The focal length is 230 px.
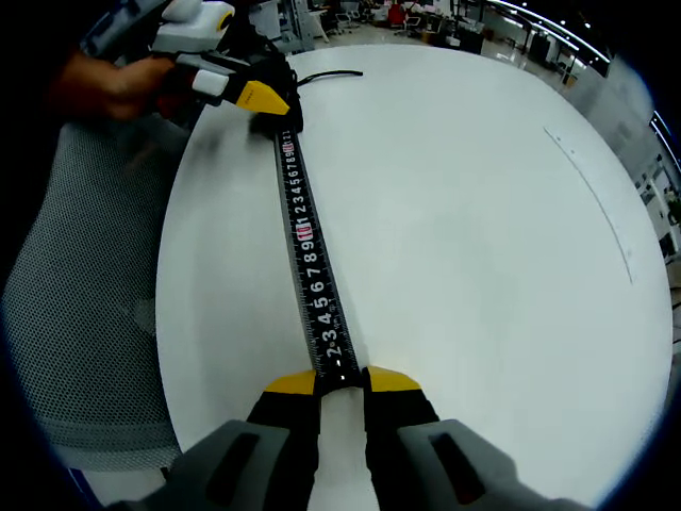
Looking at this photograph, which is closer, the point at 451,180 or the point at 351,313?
the point at 351,313

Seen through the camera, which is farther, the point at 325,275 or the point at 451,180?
the point at 451,180

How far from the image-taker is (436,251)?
15.4 cm

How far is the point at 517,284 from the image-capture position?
139mm

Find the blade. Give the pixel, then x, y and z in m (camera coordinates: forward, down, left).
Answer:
[309,257], at (0.140, -0.003, 0.023)

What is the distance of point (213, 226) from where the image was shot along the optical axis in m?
0.178

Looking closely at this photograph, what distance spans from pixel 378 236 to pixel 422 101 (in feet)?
0.750

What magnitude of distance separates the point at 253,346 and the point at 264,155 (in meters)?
0.184

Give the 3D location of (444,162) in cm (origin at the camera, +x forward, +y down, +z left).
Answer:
(18.7, -9.7, -9.6)

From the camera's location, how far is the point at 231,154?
0.705 ft

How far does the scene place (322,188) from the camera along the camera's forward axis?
0.596ft

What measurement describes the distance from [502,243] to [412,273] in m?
0.088

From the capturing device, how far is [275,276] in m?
0.156

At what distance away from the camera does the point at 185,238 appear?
17.6 cm

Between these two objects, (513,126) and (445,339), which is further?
(513,126)

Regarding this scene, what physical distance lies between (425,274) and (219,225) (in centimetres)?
17.5

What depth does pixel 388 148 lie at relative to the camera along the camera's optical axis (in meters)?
0.197

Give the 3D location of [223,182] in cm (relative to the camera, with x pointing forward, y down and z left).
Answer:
(19.8, -8.3, 12.5)
